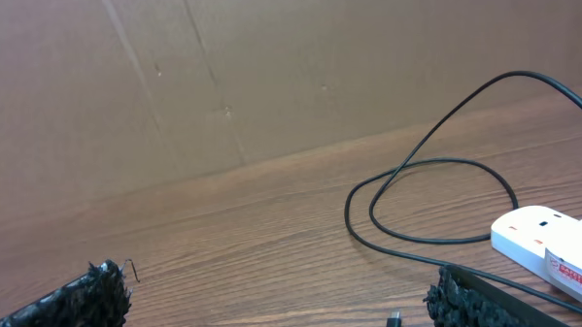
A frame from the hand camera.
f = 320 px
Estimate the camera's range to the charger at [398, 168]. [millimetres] 461 millimetres.
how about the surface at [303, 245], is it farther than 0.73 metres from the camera No.
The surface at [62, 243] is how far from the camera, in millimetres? 573 millimetres.
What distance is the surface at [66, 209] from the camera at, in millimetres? 728 millimetres.
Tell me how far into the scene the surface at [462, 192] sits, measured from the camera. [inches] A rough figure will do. 15 inches.
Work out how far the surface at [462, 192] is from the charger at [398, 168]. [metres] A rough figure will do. 0.09 metres.
